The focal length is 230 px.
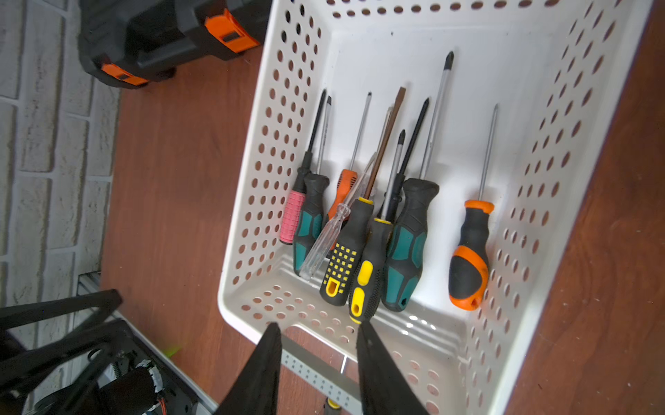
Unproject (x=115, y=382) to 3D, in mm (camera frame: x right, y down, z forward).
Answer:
(-304, 252, 347)

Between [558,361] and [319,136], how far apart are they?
26.9cm

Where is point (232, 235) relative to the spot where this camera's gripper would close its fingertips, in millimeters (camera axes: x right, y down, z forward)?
(-77, -23, 113)

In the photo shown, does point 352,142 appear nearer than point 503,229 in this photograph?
No

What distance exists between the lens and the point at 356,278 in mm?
199

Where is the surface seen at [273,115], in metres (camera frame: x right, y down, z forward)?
(-0.042, -0.073, 0.210)

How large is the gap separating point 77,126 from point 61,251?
25.0cm

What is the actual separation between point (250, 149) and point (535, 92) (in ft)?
0.74

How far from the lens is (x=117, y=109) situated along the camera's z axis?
51.8cm

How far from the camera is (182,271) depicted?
371 millimetres

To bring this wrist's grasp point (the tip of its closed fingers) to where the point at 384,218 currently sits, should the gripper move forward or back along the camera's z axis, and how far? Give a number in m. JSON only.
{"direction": "forward", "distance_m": 0.108}

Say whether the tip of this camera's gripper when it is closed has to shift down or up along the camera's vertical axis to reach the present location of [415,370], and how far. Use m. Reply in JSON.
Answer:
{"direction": "down", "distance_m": 0.079}

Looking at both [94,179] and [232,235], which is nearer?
[232,235]

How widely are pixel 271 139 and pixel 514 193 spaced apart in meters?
0.20

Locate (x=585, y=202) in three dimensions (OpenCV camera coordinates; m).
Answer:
(0.191, 0.000, 0.168)

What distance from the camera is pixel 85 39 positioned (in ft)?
1.14

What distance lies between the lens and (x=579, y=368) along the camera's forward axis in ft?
0.56

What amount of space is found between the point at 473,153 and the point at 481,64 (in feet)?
0.22

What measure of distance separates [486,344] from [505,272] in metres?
0.04

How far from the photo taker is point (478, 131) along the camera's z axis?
7.62 inches

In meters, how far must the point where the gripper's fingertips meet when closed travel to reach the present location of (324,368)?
0.10

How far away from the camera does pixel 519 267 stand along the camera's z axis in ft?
0.45

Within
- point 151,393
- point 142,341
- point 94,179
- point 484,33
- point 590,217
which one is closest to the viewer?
point 590,217

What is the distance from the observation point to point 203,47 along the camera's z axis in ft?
0.92

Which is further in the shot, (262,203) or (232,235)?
(262,203)

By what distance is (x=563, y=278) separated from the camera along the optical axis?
0.569 ft

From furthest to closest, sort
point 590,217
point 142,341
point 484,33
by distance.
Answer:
point 142,341 → point 484,33 → point 590,217
